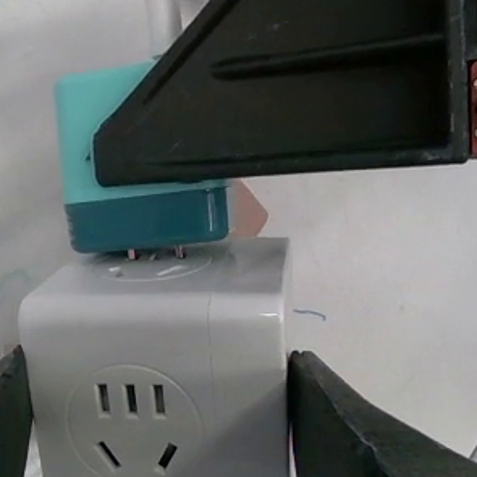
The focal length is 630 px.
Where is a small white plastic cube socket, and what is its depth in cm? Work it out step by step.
Position in the image: (154, 354)
Endpoints: (31, 388), (285, 386)
Apparent size = √((285 − 31)² + (388 − 386)²) = 254 px
True size ≈ 5.5 cm
Distance = focal length × true size / apparent size = 630 × 5.5 / 254 = 13.6 cm
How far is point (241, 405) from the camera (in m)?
0.131
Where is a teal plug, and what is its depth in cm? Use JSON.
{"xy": [154, 214], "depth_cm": 15.1}
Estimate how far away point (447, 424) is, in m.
0.363
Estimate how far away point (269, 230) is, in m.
0.320
